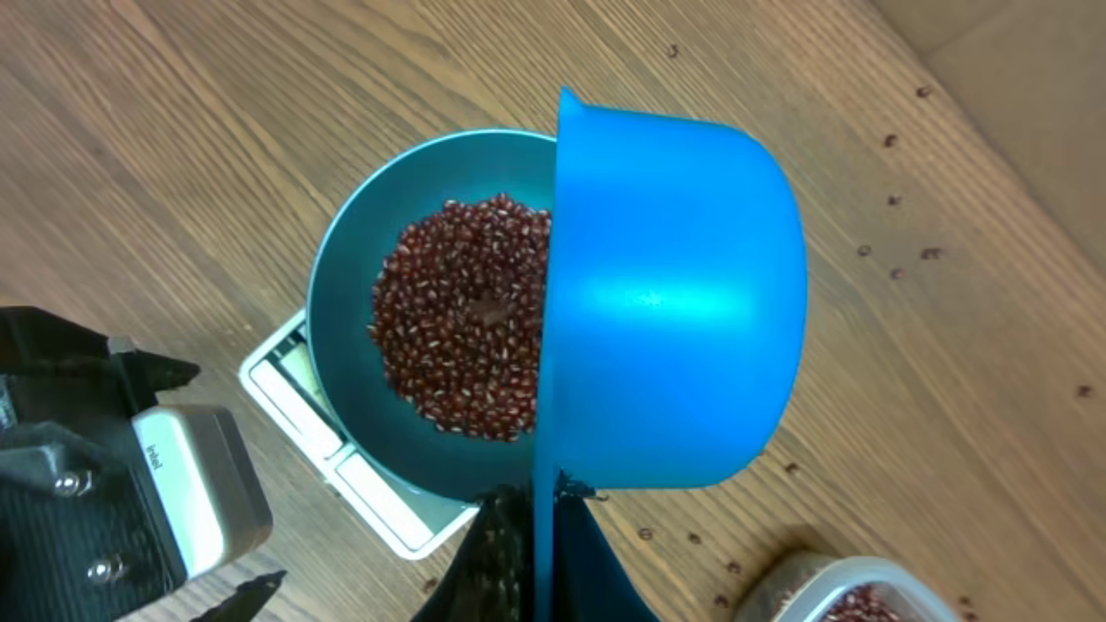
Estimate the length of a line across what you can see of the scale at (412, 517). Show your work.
Real size ~ 15.2 cm
Opposite edges: (265, 340), (442, 542)
Size in the image = sqrt((442 - 265)**2 + (542 - 340)**2) = 269 px
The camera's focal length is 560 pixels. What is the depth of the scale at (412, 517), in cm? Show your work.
Distance = focal length * real size / size in the image = 560 * 15.2 / 269 = 31.6 cm
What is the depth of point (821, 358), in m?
0.373
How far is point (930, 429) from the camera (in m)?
0.381
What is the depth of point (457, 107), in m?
0.349
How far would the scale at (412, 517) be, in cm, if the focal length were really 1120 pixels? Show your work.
Distance = focal length * real size / size in the image = 1120 * 15.2 / 269 = 63.3 cm
